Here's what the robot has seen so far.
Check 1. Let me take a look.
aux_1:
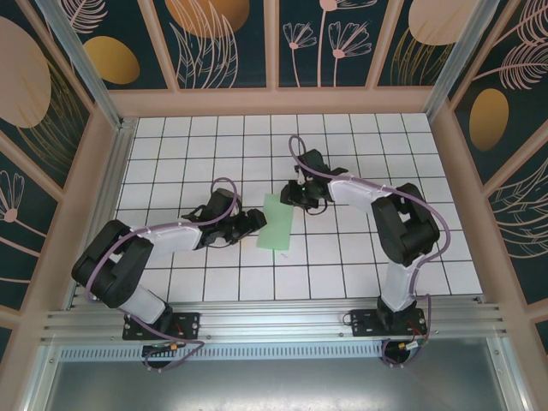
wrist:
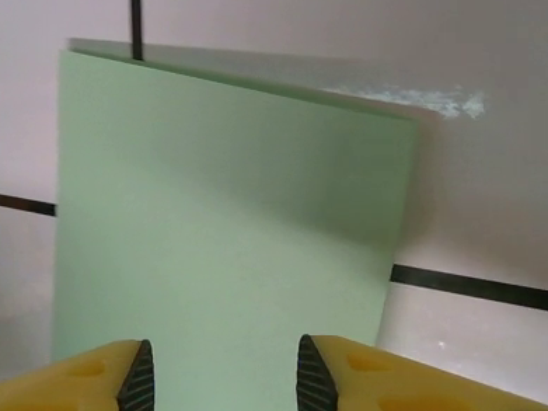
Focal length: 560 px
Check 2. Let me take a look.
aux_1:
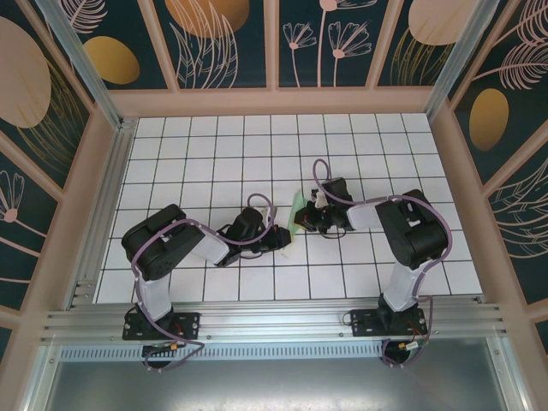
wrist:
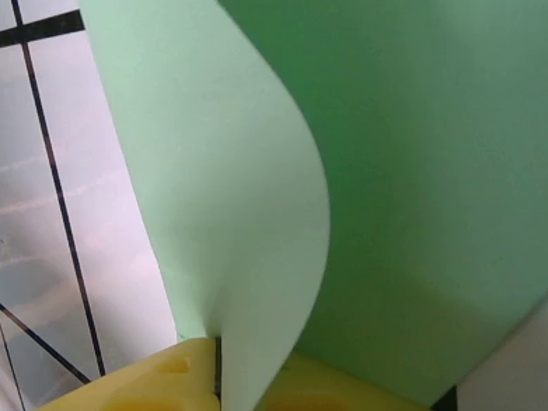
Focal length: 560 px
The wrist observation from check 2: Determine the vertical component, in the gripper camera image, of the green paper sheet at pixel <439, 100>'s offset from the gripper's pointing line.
2.1 inches up

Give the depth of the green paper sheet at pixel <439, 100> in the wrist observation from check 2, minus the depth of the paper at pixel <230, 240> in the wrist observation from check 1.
-3.2 inches

